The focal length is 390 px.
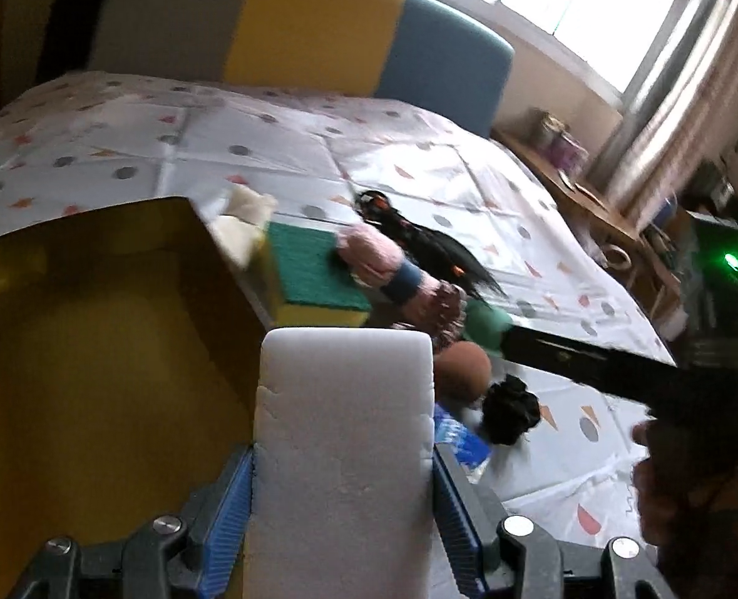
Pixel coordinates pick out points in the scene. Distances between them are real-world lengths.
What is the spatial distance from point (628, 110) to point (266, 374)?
2000mm

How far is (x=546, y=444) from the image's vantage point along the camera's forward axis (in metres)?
0.310

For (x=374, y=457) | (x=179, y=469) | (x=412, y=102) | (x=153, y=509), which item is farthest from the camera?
(x=412, y=102)

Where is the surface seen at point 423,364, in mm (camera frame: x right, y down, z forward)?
(17, 20, 118)

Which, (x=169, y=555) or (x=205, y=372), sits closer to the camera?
(x=169, y=555)

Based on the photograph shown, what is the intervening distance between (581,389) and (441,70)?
88.5cm

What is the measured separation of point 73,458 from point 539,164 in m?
1.350

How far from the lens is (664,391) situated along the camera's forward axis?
0.413 feet

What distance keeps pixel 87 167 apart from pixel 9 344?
262 mm

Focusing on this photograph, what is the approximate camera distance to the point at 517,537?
0.064m

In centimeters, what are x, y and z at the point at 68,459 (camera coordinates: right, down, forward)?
(-17.2, 8.7, 15.6)

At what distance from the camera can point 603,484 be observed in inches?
11.87

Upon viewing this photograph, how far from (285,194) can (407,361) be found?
0.360m

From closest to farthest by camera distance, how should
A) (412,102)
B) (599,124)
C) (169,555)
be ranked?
(169,555)
(412,102)
(599,124)

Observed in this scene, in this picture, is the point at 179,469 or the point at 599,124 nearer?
the point at 179,469

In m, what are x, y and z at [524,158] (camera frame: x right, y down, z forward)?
(0.509, -0.470, 1.128)

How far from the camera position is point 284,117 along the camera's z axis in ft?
1.972

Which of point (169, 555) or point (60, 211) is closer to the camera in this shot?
point (169, 555)

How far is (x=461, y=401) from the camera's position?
0.290m

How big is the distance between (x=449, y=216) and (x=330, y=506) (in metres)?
0.511

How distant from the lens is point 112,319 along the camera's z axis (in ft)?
0.761

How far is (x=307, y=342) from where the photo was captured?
0.392ft

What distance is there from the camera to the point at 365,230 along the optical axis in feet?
1.056
